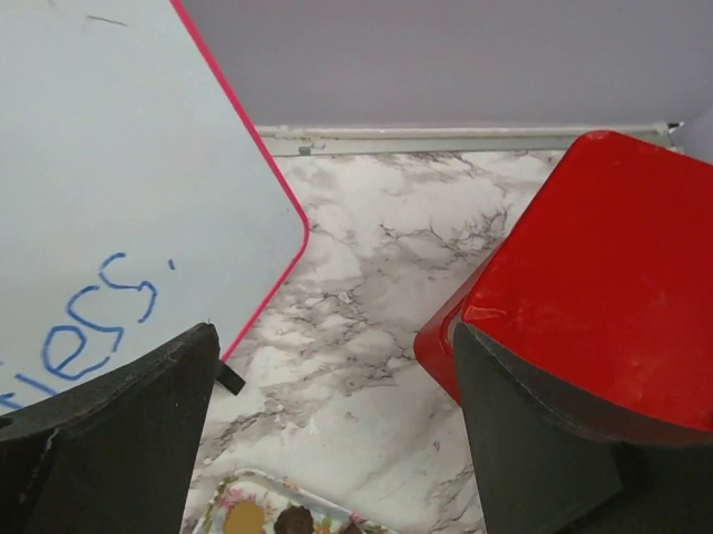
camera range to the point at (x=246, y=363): 39.1 centimeters
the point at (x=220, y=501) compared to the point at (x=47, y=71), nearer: The point at (x=47, y=71)
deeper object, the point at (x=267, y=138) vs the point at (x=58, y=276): The point at (x=267, y=138)
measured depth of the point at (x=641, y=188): 30.6 centimeters
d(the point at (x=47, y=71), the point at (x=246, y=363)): 24.4 centimeters
